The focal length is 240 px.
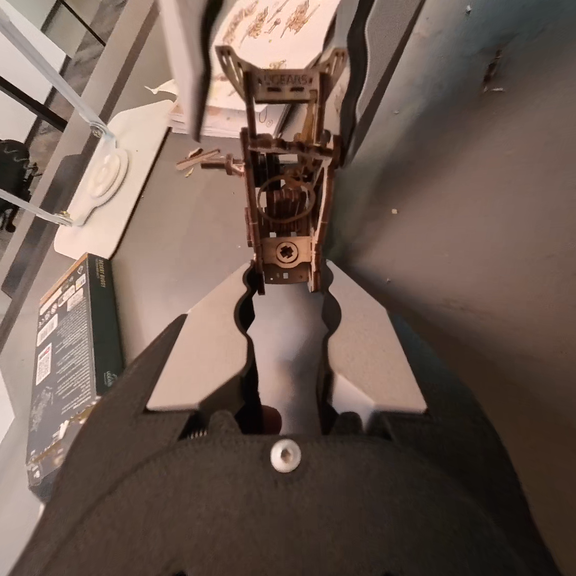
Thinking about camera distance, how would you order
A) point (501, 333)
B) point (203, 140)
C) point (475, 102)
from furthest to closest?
point (203, 140) → point (475, 102) → point (501, 333)

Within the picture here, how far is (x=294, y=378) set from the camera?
146mm

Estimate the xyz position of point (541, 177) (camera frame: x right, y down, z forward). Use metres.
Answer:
(0.123, -0.053, 0.117)

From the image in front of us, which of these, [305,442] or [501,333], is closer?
[305,442]

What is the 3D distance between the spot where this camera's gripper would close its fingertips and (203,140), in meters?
0.194

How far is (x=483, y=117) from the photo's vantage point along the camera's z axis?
136mm

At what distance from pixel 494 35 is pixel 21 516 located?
528 mm

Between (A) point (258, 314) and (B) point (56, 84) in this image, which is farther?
(B) point (56, 84)

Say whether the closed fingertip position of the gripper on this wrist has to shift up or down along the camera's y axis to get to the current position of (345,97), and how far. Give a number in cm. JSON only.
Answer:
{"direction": "up", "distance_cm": 7.1}

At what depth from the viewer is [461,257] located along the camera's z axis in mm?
123

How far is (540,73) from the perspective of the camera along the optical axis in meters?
0.129

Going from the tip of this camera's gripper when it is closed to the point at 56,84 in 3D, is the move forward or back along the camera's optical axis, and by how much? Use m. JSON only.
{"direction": "forward", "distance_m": 0.125}

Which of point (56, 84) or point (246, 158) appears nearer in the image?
point (246, 158)

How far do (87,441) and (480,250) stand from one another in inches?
6.49

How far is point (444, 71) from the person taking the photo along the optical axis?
154 millimetres

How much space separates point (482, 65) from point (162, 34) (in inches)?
18.70

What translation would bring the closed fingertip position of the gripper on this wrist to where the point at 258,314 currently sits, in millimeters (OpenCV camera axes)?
(-21, 34, 17)

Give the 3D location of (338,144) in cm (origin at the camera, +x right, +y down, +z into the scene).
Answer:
(2.3, -6.6, 11.1)

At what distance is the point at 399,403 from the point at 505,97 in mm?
178

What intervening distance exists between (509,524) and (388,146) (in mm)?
178

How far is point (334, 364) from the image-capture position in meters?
0.073

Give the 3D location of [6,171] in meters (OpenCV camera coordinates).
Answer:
(-1.474, -0.611, 1.266)

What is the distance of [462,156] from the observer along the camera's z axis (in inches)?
5.35

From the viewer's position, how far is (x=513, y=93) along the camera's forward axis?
133 millimetres

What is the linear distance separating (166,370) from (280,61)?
282 millimetres

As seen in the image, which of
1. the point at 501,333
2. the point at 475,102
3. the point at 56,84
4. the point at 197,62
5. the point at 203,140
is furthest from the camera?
the point at 56,84

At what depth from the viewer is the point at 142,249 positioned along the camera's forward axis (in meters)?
0.252
